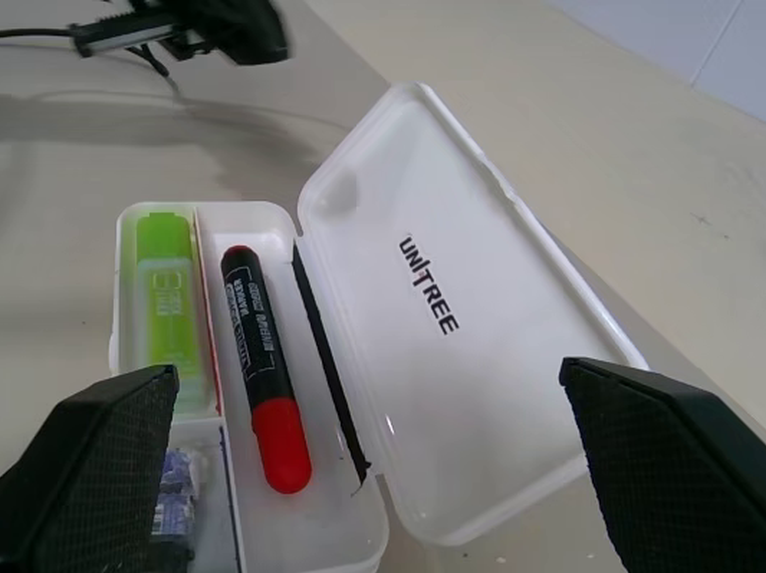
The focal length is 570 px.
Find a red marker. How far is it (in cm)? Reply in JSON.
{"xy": [263, 381], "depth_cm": 22.6}
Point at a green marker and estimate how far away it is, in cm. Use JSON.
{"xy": [167, 310], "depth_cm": 24.2}
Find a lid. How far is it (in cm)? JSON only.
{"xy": [464, 316], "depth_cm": 19.0}
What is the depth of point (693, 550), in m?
0.067
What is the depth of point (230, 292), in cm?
26.2
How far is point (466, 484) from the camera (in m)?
0.171
